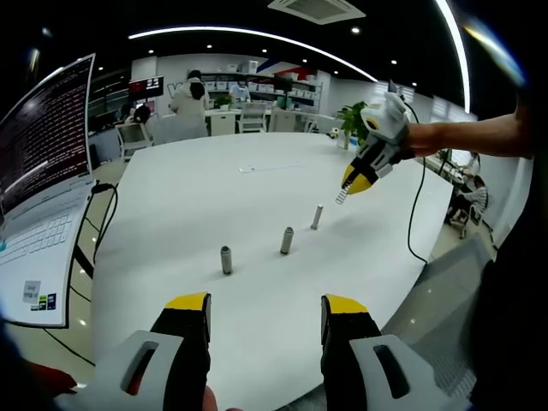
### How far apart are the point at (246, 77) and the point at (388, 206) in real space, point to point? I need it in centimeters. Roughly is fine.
588 cm.

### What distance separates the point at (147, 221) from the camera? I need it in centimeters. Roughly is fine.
36 cm.

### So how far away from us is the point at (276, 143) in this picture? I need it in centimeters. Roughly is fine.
98 cm.

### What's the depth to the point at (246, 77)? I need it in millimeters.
4442 mm.

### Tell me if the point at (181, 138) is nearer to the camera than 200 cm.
Yes.

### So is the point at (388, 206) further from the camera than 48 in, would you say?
No.

